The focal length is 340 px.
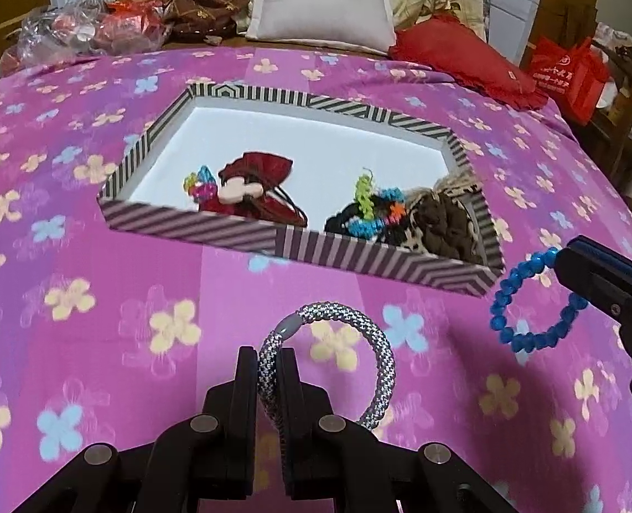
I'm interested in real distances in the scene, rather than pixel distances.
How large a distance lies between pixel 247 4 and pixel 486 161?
72.8 cm

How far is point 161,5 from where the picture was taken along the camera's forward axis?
0.66 metres

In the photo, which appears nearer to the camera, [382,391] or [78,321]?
[382,391]

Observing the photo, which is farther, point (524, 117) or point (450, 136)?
point (524, 117)

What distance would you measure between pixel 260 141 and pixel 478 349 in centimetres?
29.4

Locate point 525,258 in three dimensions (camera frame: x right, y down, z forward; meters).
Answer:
(0.225, -0.001, 0.315)

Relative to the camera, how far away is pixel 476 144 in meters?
0.46

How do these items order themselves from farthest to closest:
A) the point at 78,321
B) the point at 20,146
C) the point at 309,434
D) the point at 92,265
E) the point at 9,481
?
the point at 20,146 → the point at 92,265 → the point at 78,321 → the point at 9,481 → the point at 309,434

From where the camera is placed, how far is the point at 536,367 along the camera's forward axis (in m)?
0.23

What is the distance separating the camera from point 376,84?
51.1 centimetres

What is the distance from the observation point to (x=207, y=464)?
0.06 meters

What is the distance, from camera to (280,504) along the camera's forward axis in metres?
0.15

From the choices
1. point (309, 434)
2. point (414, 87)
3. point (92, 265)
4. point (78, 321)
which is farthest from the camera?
point (414, 87)

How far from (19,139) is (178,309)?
0.40 meters

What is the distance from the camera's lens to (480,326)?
250mm

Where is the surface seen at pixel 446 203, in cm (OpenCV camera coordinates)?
(11.9, -4.8, 29.1)

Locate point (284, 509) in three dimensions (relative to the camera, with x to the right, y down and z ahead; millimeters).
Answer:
(-12, 139, 149)

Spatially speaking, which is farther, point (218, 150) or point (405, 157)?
point (405, 157)

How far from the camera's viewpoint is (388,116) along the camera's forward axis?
1.264ft

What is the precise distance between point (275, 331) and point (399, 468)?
0.247 feet

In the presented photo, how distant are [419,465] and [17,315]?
27.8cm

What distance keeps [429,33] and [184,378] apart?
3.154 ft

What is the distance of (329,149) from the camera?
0.36m
